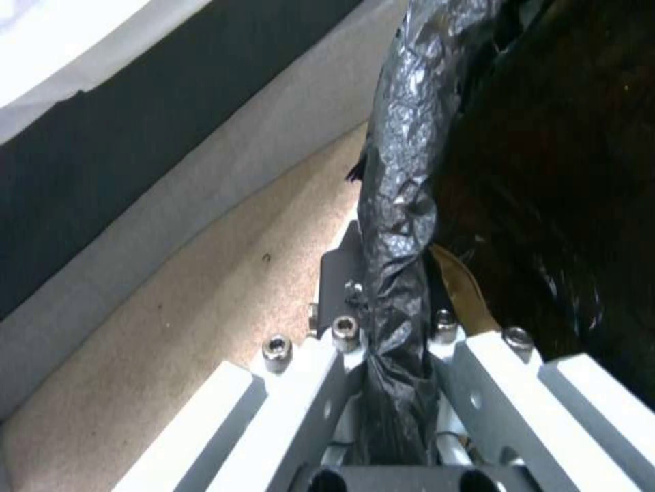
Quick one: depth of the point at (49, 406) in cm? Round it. 53 cm
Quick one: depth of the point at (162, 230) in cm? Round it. 59 cm
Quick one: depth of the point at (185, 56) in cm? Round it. 39 cm
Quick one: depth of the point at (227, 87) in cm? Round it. 45 cm
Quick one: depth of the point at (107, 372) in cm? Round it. 54 cm
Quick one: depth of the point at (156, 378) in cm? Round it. 51 cm
